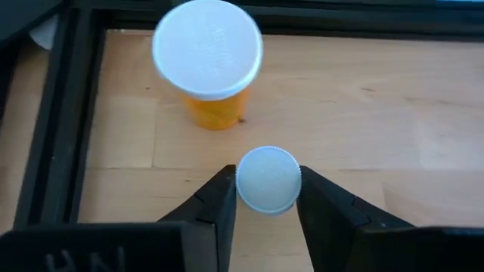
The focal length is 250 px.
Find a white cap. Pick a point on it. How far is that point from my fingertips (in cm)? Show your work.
Where the fingertips would meet: at (267, 182), depth ≈ 11.0 cm
White cap: at (207, 38), depth ≈ 10.5 cm
Forward = object depth - fingertip depth = 10.5 - 11.0 = -0.5 cm
Right of the fingertips ≈ -2.6 cm
Down from the fingertips ≈ -6.3 cm
Total distance = √(forward² + right² + down²) = √((-0.5)² + (-2.6)² + (-6.3)²) = 6.8 cm
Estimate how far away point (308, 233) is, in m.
0.09
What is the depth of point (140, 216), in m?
0.14
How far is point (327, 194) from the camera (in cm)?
7.8
